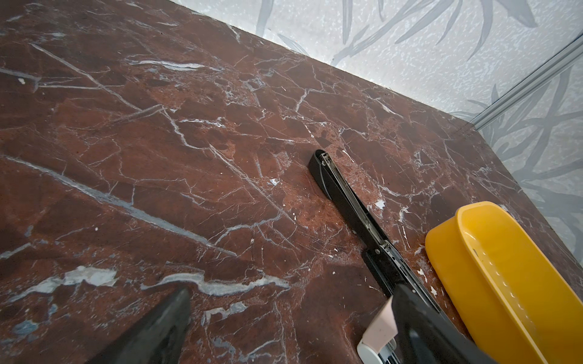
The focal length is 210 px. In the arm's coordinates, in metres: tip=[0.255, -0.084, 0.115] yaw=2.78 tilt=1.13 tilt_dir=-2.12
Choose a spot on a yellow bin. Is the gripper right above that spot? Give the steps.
Yellow bin: at (490, 288)
Spot straight below the gripper: (241, 319)
Gap right in the picture ~ 0.263 m
Gap up in the picture ~ 0.028 m
Picture right, in the arm's axes = (cos(yaw), sin(yaw)) = (cos(2.78), sin(2.78)) = (-0.935, 0.354)
Picture up, in the arm's axes = (-sin(yaw), cos(yaw)) = (-0.354, -0.935)
Move = gap right * picture right + gap up * picture up = 0.263 * (-0.935, 0.354) + 0.028 * (-0.354, -0.935) = (-0.256, 0.067) m
New position = tip + move = (0.255, -0.084) + (-0.256, 0.067) = (-0.001, -0.017) m
Distance to move = sqrt((-0.256)**2 + 0.067**2) = 0.265 m
Lined up (within 0.02 m)? 0.265 >= 0.02, so no
